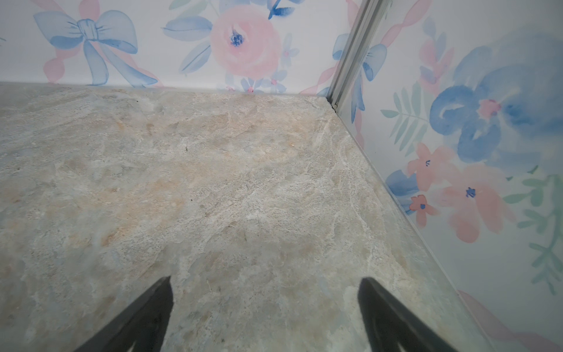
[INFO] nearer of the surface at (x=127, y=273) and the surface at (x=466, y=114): The surface at (x=127, y=273)
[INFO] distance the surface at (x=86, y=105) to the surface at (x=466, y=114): 57.7 centimetres
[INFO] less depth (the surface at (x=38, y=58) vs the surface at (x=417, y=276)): The surface at (x=417, y=276)
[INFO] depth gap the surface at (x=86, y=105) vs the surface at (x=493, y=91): 9.8 centimetres
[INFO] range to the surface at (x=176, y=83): 42.8 centimetres
